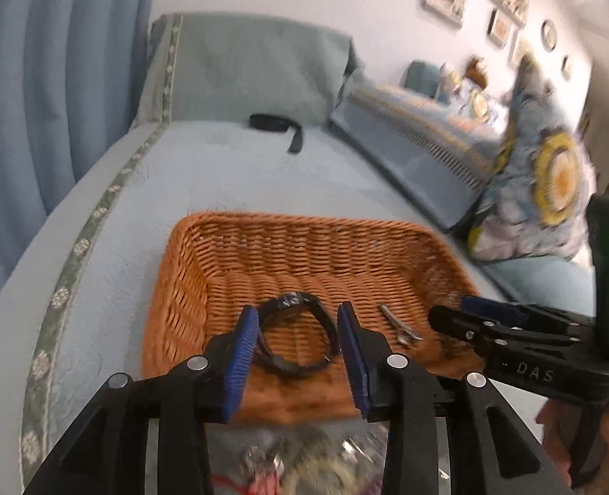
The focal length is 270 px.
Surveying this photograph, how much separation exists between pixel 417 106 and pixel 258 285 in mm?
683

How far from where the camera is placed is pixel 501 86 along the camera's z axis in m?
1.22

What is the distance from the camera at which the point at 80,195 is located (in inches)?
14.13

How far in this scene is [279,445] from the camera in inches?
6.17

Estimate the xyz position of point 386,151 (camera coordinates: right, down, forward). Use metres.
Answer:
(0.227, -0.264, 0.687)

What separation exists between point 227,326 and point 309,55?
1019 mm

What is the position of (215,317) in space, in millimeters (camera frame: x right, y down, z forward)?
(-78, 62, 223)

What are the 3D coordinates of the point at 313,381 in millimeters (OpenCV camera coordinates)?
(7, 100, 183)

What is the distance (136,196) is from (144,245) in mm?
142

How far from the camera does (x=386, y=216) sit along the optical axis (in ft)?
1.55

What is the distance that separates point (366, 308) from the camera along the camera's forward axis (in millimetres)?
265

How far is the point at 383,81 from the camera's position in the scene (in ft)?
3.71

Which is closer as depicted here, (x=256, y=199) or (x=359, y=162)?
(x=256, y=199)

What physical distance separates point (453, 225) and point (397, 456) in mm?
516

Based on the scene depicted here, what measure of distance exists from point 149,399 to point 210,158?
22.07 inches

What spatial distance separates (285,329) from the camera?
0.22 metres

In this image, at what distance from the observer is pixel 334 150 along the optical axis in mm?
751

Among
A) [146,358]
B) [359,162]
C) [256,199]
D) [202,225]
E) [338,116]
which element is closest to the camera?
[146,358]

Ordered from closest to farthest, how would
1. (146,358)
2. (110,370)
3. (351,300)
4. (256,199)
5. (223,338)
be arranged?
(223,338), (146,358), (110,370), (351,300), (256,199)

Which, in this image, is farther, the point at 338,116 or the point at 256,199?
the point at 338,116

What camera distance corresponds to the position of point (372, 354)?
0.270ft

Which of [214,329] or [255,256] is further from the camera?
[255,256]

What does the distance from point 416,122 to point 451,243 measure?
0.34 meters
